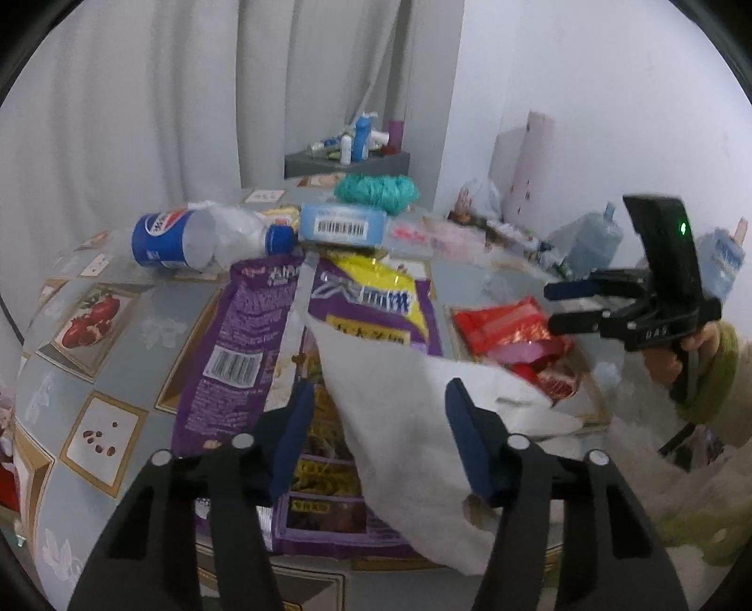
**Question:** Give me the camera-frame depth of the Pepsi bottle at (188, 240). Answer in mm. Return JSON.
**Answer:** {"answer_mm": 234}

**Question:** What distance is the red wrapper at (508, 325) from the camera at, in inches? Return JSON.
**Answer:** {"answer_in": 8.6}

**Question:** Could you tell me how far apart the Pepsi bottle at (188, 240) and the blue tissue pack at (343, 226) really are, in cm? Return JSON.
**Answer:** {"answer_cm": 15.5}

